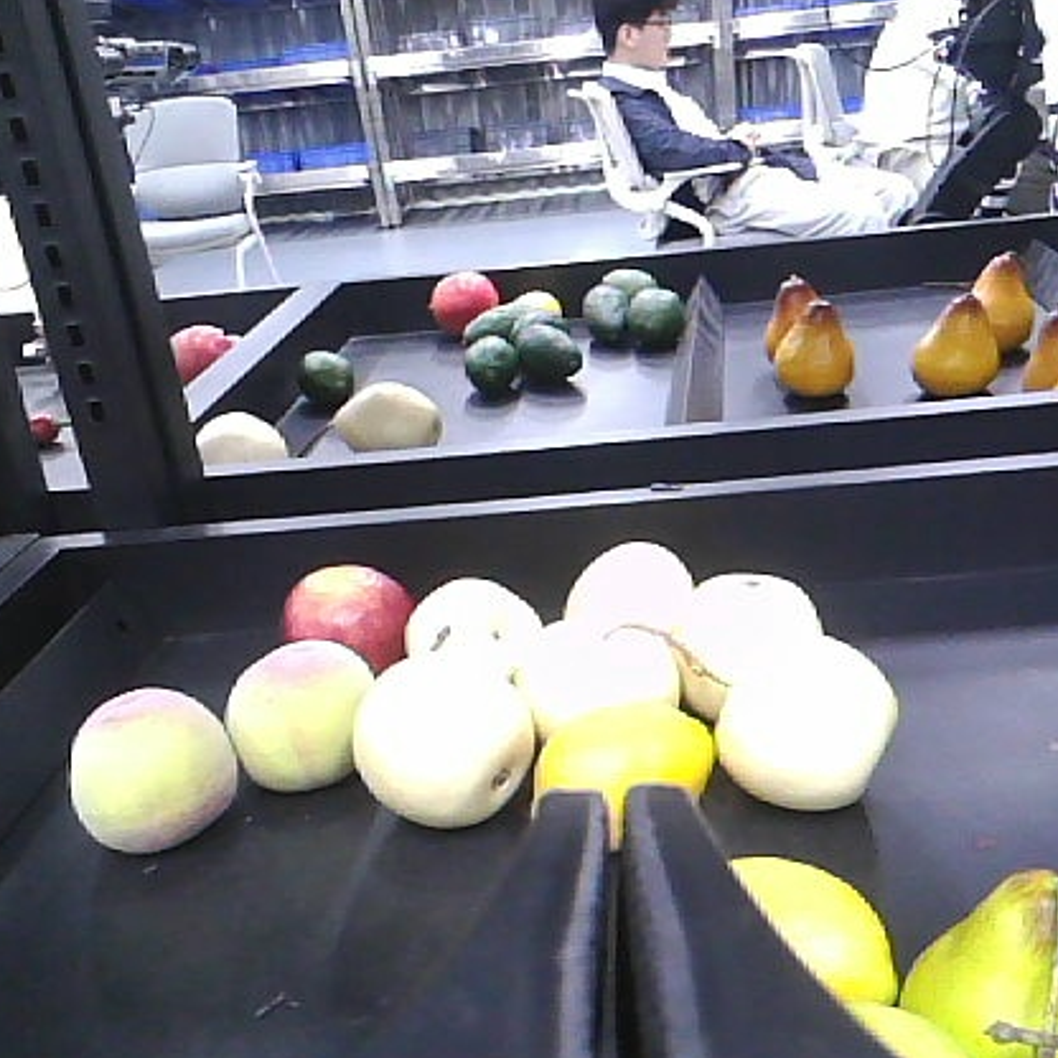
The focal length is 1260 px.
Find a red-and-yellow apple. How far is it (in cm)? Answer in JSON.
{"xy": [148, 759], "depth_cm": 59.2}
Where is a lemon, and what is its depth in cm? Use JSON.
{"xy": [822, 916], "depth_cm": 44.0}
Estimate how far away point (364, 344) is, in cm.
152.6
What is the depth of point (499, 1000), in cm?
8.0
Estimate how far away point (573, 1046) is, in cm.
7.5
